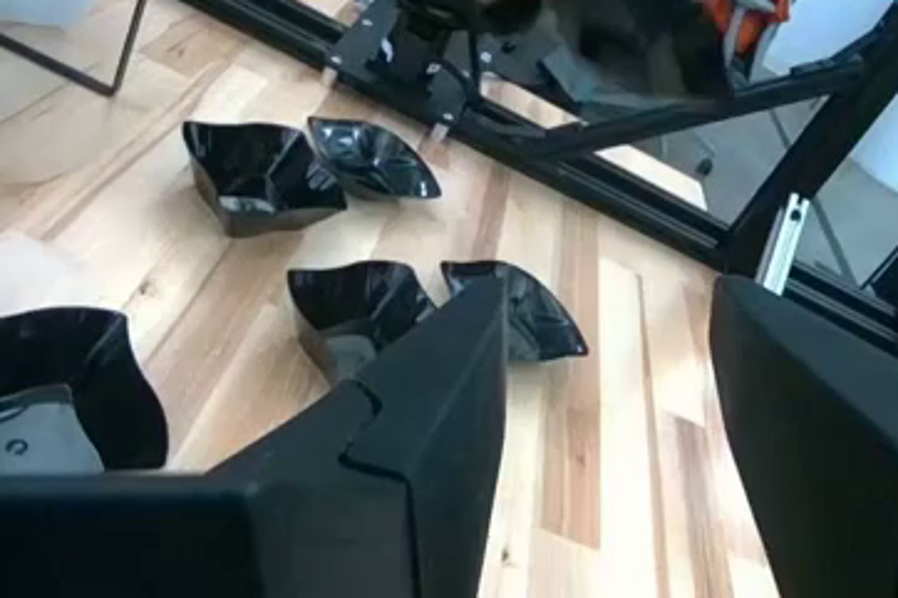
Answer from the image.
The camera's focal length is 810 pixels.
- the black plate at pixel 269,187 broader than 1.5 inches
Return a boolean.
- true
